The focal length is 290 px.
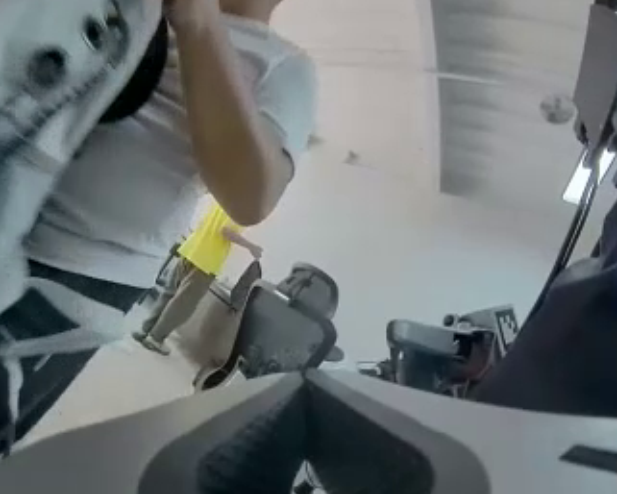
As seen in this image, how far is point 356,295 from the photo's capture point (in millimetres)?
3849

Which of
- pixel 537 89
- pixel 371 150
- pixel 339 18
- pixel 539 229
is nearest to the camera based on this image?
pixel 537 89

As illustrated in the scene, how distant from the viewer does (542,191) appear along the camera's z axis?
304.4 centimetres

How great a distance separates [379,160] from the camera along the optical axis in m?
4.574

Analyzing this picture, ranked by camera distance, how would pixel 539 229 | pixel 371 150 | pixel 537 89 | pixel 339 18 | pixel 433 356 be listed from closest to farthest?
1. pixel 433 356
2. pixel 537 89
3. pixel 339 18
4. pixel 539 229
5. pixel 371 150

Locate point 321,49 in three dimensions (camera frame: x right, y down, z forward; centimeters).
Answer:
(15.9, -239.3, 303.1)

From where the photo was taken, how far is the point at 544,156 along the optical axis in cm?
260.6

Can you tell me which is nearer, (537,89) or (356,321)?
(537,89)

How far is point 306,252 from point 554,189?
3483 mm

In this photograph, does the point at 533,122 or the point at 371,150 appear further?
the point at 371,150

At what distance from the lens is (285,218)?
4703 mm

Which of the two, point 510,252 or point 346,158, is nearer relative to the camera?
point 510,252

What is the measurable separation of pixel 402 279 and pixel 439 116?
209.7 cm

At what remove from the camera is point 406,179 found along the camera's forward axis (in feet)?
14.366

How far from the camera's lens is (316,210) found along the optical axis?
15.128 feet

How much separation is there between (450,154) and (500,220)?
1195 mm

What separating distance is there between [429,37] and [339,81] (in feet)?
5.337

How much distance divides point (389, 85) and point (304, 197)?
2.281 metres

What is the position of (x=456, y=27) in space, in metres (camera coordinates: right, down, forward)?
(1.321, -1.922, 1.972)

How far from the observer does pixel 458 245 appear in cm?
369.4

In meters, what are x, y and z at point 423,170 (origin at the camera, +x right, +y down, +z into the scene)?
(1.772, -1.163, 4.145)

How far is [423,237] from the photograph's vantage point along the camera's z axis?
3.894 m

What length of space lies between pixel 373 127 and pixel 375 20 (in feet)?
5.491
